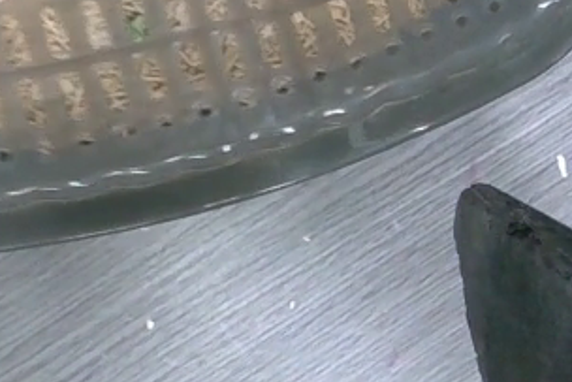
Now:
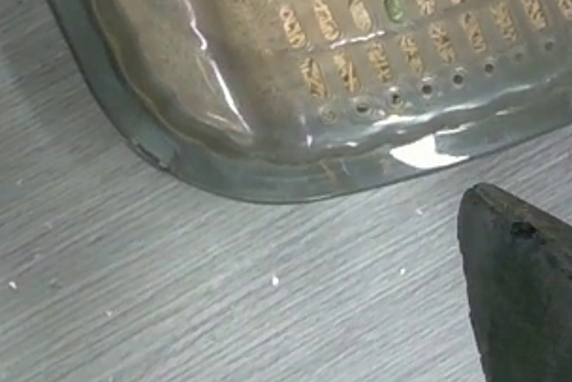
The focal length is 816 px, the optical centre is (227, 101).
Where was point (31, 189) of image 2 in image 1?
out of view
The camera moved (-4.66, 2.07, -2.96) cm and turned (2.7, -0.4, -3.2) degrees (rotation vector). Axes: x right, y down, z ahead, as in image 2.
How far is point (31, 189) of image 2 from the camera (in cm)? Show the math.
Match in image 1: out of view, so can't triangulate
Estimated depth ~ 29.1 cm
